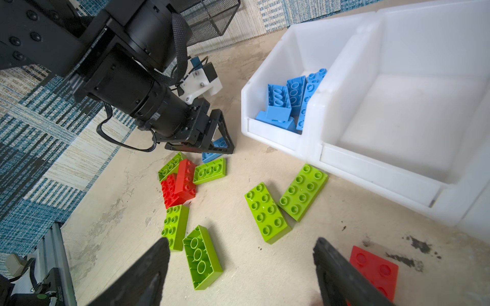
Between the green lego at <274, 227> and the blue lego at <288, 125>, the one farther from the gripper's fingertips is the blue lego.
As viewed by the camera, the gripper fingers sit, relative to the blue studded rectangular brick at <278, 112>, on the left.
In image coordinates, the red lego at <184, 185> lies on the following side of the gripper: left.
